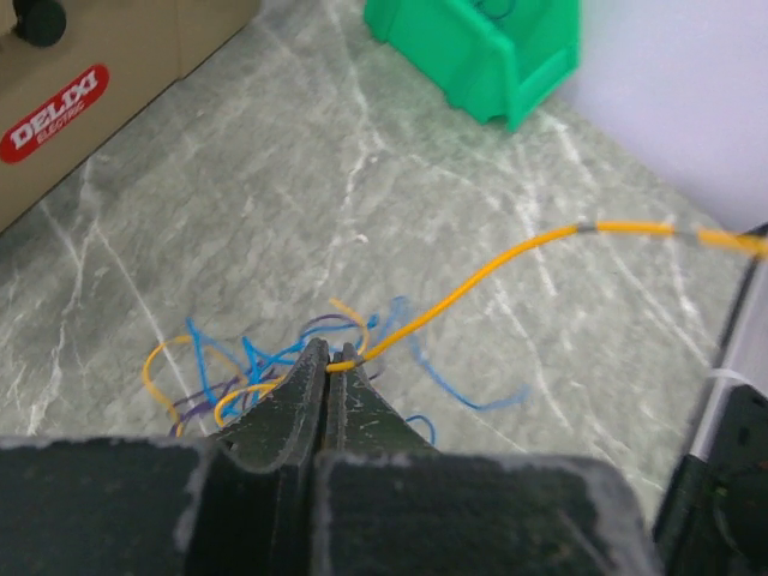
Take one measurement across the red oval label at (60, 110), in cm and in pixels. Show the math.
True size ~ 7.7 cm
Endpoints: (0, 157), (109, 73)
Apparent size = sqrt((109 - 0)**2 + (157 - 73)**2) = 138 px
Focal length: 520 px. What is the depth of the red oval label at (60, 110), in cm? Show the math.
Depth = focal length * true size / apparent size = 520 * 7.7 / 138 = 29.0 cm
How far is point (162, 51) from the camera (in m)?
0.336
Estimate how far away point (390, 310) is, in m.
0.363
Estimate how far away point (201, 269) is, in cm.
34.0
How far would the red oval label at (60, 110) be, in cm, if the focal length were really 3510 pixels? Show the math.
Depth = focal length * true size / apparent size = 3510 * 7.7 / 138 = 195.8 cm
